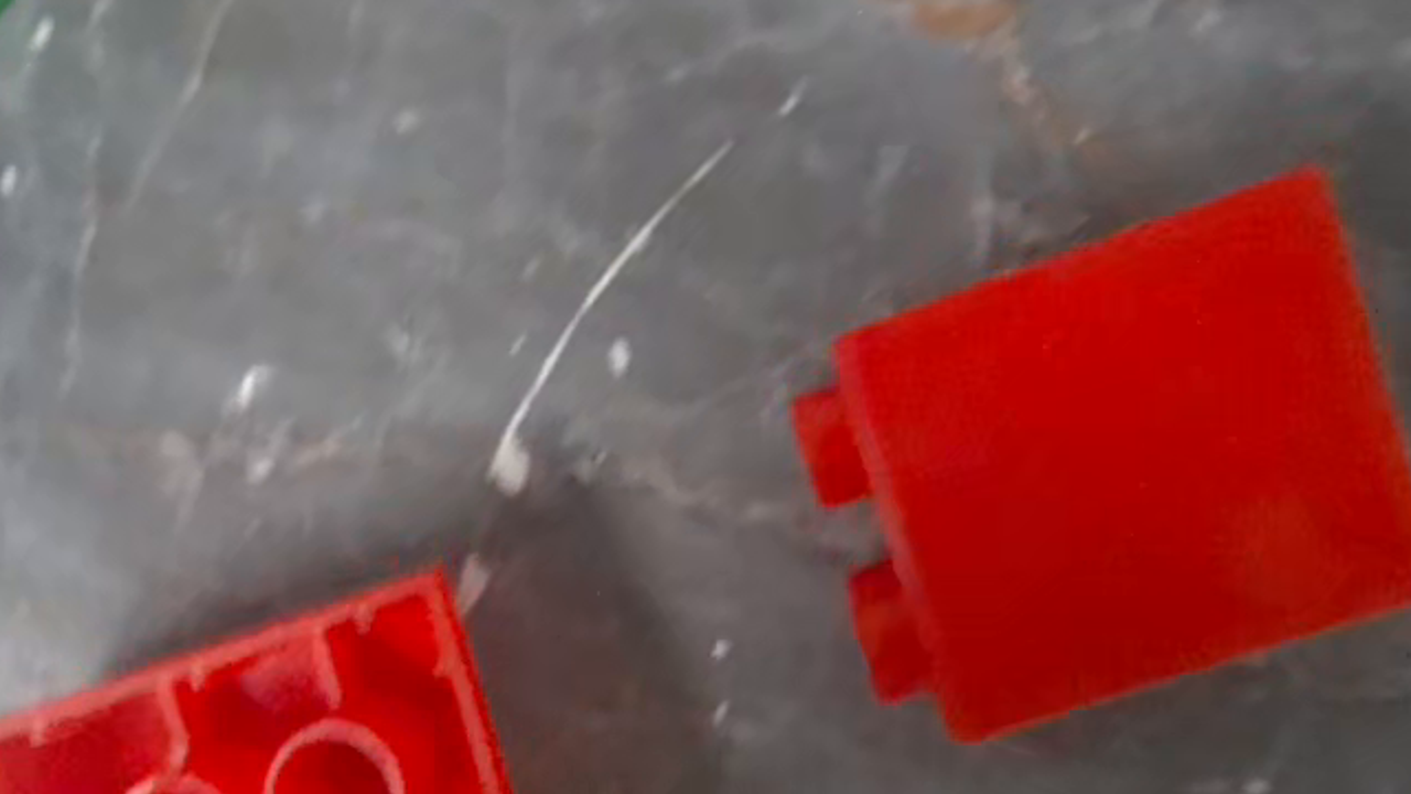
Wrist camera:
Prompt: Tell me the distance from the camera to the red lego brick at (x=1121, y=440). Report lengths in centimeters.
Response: 11.3

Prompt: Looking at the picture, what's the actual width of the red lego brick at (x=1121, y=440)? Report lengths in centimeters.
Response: 3.9

